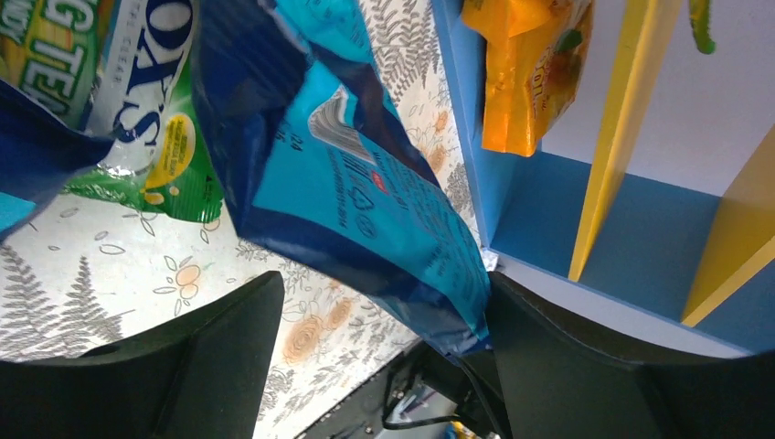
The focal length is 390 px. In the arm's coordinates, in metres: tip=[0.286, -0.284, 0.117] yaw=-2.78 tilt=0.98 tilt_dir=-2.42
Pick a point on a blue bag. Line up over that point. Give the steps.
Blue bag: pixel (337, 201)
Spot straight below the gripper: (218, 195)
Error right in the picture ≈ -0.028 m (measured parallel to the ground, though from here the point appears right of the landing spot)
Error up in the picture ≈ 0.047 m
Picture right, in the arm's axes = (cos(yaw), sin(yaw)) = (cos(-2.78), sin(-2.78)) = (-0.935, -0.354)
Picture up, in the arm's axes = (-sin(yaw), cos(yaw)) = (0.354, -0.935)
Move = error right × picture right + error up × picture up = -0.028 × (-0.935, -0.354) + 0.047 × (0.354, -0.935) = (0.043, -0.034) m
Goal = tip + move = (0.286, -0.284) + (0.043, -0.034) = (0.329, -0.318) m
Length of the move = √(0.043² + (-0.034)²) = 0.055 m
Lined up already (within 0.02 m)? 0.055 ≥ 0.02, so no
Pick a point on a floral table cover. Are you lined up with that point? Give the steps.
Floral table cover: pixel (109, 267)
Spot straight below the gripper: (218, 195)
Error right in the picture ≈ -0.056 m
Error up in the picture ≈ -0.011 m
Picture right, in the arm's axes = (cos(yaw), sin(yaw)) = (cos(-2.78), sin(-2.78)) = (-0.935, -0.354)
Picture up, in the arm's axes = (-sin(yaw), cos(yaw)) = (0.354, -0.935)
Move = error right × picture right + error up × picture up = -0.056 × (-0.935, -0.354) + (-0.011) × (0.354, -0.935) = (0.048, 0.030) m
Goal = tip + move = (0.286, -0.284) + (0.048, 0.030) = (0.334, -0.254) m
Length of the move = √(0.048² + 0.030²) = 0.057 m
Lined up (within 0.02 m)? 0.057 ≥ 0.02, so no
